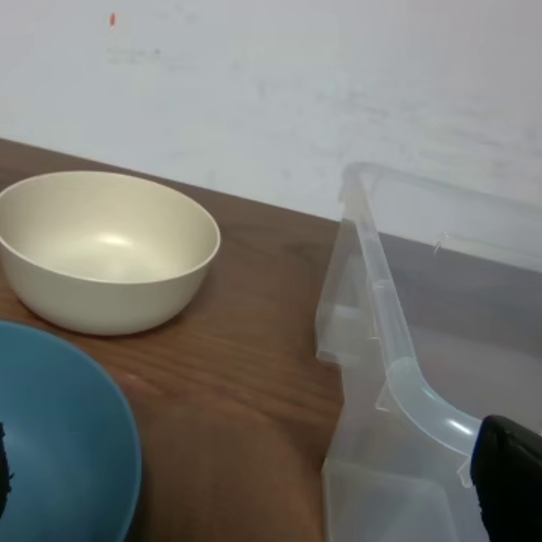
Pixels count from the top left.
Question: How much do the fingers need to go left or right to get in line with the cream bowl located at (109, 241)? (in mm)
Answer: 112 millimeters left to line up with the cream bowl located at (109, 241).

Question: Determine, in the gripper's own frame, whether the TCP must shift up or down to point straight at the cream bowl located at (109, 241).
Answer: To aim directly at the cream bowl located at (109, 241), the end effector must shift, in its own frame, down.

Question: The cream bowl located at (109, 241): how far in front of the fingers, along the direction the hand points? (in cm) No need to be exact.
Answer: Roughly 34 centimeters.

